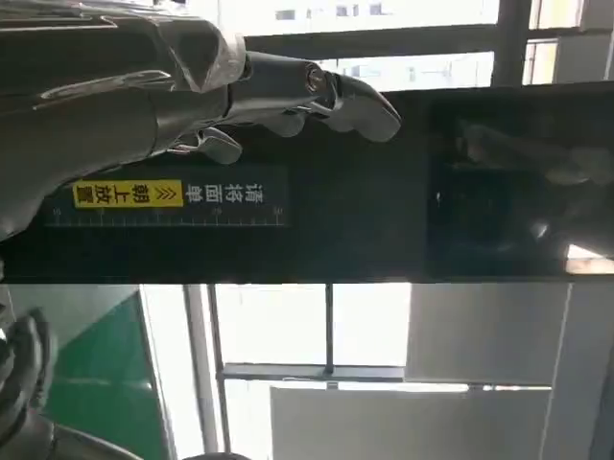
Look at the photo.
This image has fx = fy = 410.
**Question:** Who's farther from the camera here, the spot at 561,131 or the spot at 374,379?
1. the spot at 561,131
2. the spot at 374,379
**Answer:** 2

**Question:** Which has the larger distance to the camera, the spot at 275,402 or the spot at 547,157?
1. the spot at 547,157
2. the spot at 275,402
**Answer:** 2

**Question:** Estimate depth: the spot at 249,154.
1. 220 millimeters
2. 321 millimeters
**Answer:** 2

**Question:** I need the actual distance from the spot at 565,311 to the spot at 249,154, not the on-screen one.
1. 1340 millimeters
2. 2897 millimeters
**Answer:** 2

